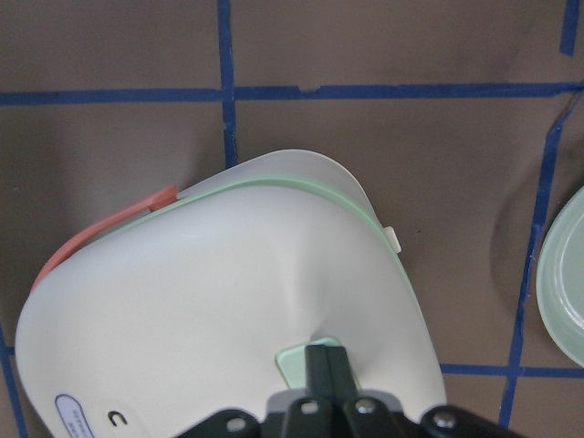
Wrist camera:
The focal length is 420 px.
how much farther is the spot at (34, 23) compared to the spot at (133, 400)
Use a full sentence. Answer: The offset in depth of the spot at (34, 23) relative to the spot at (133, 400) is 12.7 centimetres.
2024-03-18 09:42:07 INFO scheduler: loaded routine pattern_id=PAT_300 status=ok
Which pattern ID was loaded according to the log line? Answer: PAT_300
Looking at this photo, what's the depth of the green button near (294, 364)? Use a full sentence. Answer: Looking through the camera, the green button near (294, 364) is about 17.3 centimetres away.
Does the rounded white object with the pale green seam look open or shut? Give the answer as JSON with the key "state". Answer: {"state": "shut"}
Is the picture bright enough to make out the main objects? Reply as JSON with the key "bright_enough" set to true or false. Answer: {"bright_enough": true}
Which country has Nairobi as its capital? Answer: Kenya
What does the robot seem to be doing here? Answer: Reaching for the white appliance
